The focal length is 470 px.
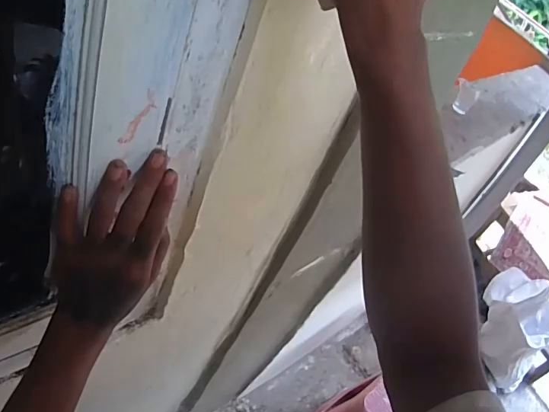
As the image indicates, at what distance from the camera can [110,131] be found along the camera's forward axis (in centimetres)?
30.6

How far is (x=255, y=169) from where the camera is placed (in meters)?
0.470

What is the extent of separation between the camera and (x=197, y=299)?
627 mm

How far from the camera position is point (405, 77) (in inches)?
9.68

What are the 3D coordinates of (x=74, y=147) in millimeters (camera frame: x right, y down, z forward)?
(-137, -40, 302)

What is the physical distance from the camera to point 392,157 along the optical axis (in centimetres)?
27.6

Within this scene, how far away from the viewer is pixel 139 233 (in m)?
0.362

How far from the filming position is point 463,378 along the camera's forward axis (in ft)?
0.990

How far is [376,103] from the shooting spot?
0.261 metres

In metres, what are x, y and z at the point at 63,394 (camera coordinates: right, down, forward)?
(-0.179, 0.170, 0.359)

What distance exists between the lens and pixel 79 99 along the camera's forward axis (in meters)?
0.274
